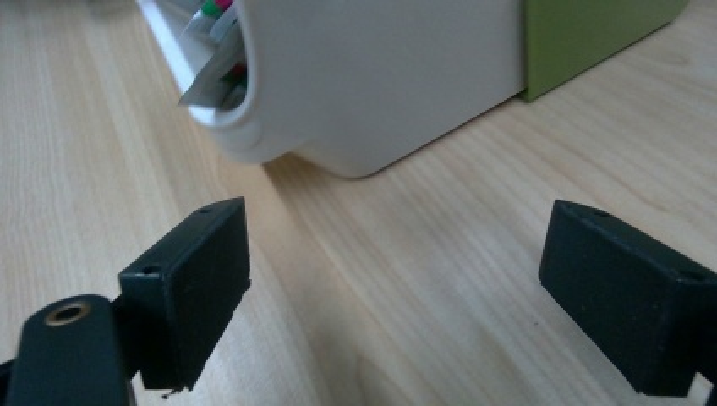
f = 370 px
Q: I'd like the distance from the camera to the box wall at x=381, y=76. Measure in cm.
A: 12.0 cm.
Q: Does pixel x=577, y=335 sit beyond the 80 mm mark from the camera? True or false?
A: True.
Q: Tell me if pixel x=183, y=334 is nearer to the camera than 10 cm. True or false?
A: True.
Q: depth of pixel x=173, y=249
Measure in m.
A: 0.067 m.
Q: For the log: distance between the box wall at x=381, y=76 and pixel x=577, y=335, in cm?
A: 10.5 cm.
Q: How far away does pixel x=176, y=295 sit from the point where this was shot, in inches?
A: 2.5 in.
